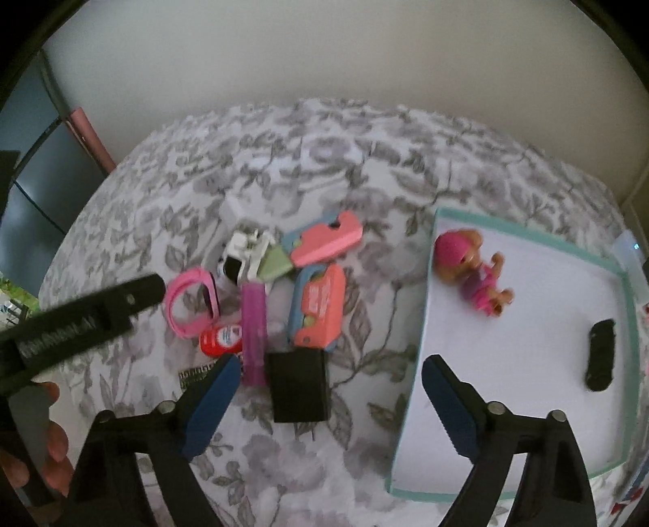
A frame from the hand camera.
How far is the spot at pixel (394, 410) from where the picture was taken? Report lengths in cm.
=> Depth: 16.4 centimetres.
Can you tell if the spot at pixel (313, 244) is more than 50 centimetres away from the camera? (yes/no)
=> no
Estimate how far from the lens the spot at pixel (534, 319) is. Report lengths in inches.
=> Estimated at 6.6 inches.
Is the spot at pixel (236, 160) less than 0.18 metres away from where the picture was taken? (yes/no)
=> no
